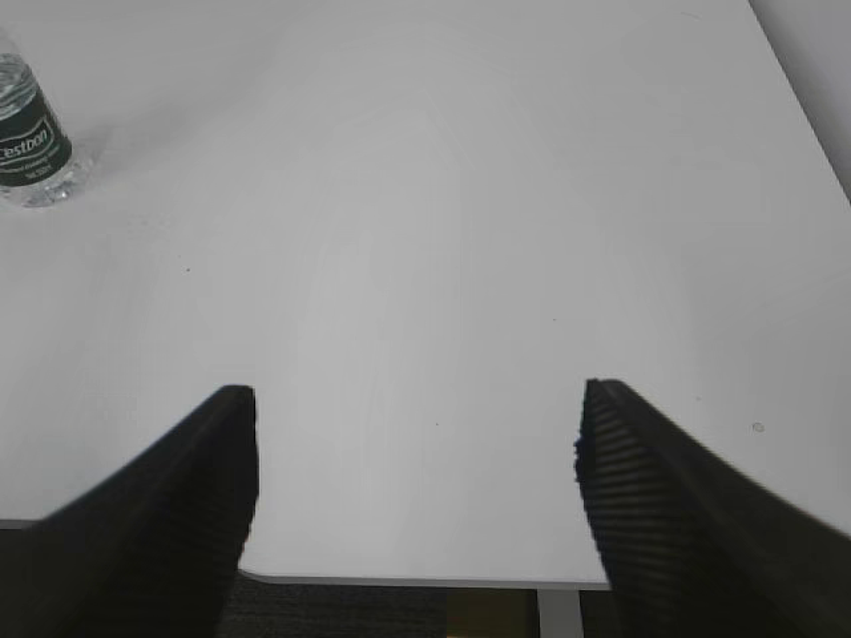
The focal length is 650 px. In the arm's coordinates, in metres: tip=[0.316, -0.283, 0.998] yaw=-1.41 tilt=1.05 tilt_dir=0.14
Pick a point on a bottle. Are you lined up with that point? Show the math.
Bottle: at (43, 169)
Going straight down, the gripper lands: below the picture
Error right in the picture ≈ -0.242 m
Error up in the picture ≈ 0.284 m
Picture right, in the arm's axes = (cos(yaw), sin(yaw)) = (cos(-1.41), sin(-1.41)) = (0.160, -0.987)
Picture up, in the arm's axes = (-sin(yaw), cos(yaw)) = (0.987, 0.160)
Move = error right × picture right + error up × picture up = -0.242 × (0.160, -0.987) + 0.284 × (0.987, 0.160) = (0.242, 0.284) m
Target = tip + move = (0.316, -0.283) + (0.242, 0.284) = (0.558, 0.001) m
Length of the move = √(0.242² + 0.284²) = 0.373 m
Lined up (within 0.02 m)? 0.373 ≥ 0.02, so no
